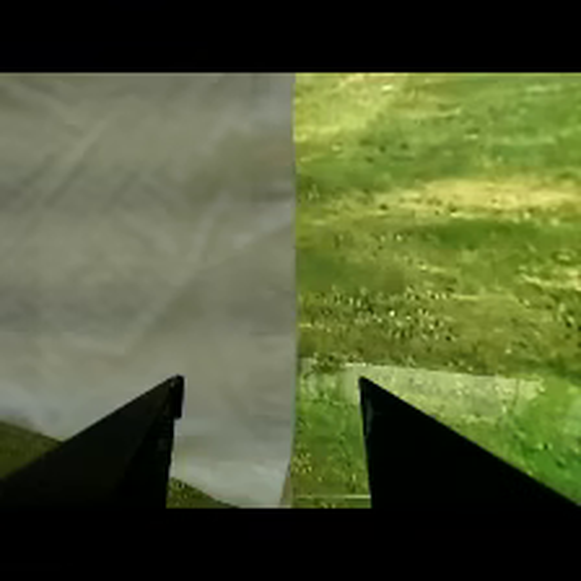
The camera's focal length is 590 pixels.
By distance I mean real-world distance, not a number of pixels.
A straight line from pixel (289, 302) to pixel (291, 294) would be 0.004 metres long.
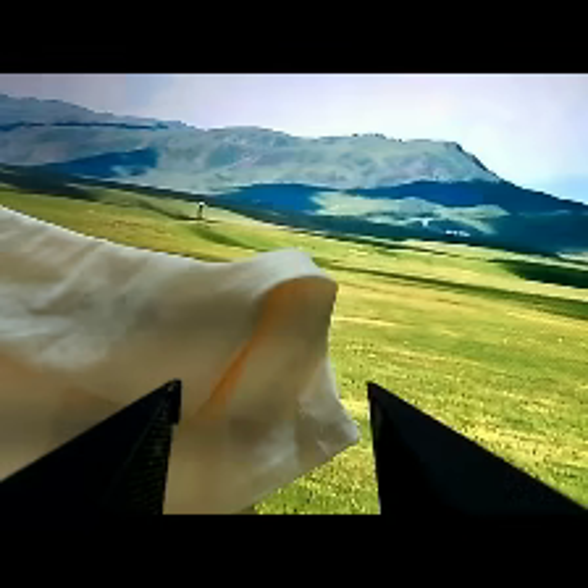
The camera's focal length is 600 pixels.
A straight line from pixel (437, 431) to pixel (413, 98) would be 0.420 metres long.
